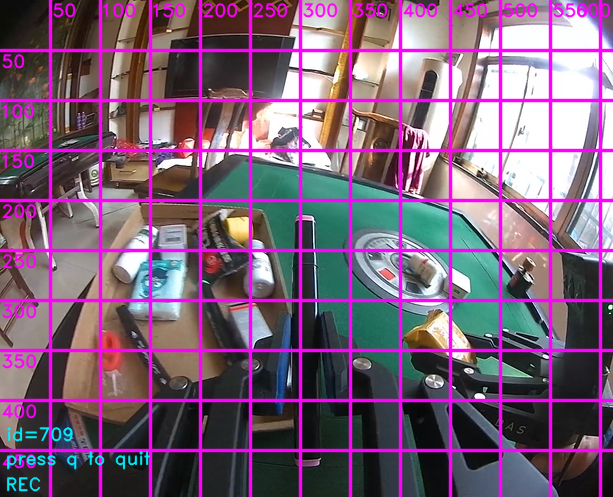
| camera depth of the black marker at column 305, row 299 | 123 mm |
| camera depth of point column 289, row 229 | 405 mm |
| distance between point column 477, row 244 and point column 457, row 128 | 1729 mm |
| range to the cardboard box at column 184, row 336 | 197 mm |
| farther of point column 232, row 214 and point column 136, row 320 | point column 232, row 214 |
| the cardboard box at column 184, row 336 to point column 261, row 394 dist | 168 mm |
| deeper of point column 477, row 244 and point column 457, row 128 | point column 457, row 128 |
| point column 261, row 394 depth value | 68 mm |
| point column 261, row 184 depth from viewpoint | 544 mm |
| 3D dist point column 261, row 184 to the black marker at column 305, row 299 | 478 mm |
